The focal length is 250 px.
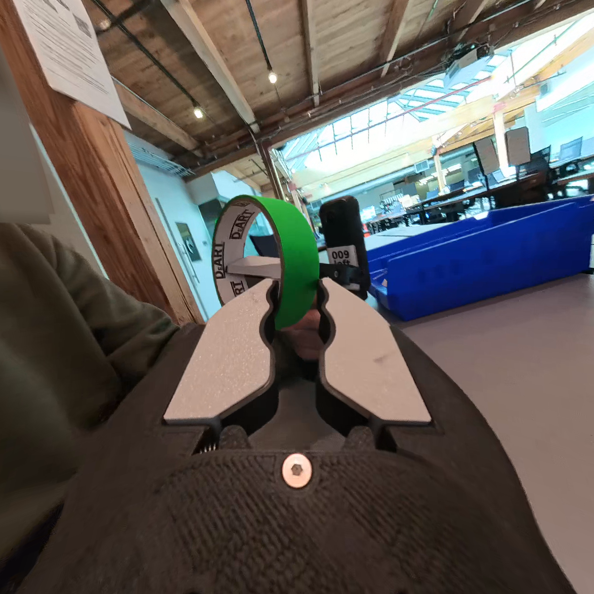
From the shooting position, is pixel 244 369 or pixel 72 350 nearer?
pixel 244 369

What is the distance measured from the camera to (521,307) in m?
0.32

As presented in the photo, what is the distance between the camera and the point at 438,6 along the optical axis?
11.897ft

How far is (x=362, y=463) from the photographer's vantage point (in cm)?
5.1

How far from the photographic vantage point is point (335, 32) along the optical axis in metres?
3.49

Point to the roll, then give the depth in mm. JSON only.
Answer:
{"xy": [295, 257], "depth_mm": 126}

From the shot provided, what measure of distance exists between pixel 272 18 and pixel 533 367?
438.8 cm

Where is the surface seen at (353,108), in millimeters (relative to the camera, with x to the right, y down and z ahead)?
(1061, -3519, 4658)

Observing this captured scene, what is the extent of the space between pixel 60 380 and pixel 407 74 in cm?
613.9

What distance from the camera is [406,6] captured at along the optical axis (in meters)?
3.09

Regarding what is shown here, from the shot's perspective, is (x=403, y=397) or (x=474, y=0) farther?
(x=474, y=0)

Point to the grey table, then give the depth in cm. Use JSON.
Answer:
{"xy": [482, 369], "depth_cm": 23.7}

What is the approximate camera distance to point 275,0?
9.103ft

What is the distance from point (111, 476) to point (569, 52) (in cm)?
782.6

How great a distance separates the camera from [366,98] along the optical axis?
462.7 centimetres

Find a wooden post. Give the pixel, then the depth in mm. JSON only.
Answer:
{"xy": [96, 192], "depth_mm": 791}

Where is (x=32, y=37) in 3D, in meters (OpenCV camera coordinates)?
(-0.701, -0.688, 0.660)

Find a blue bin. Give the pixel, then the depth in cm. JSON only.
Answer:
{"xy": [482, 257], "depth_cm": 34.8}

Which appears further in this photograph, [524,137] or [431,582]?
[524,137]

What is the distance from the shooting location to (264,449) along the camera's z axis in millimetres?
229

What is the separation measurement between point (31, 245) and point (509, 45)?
684.2 centimetres
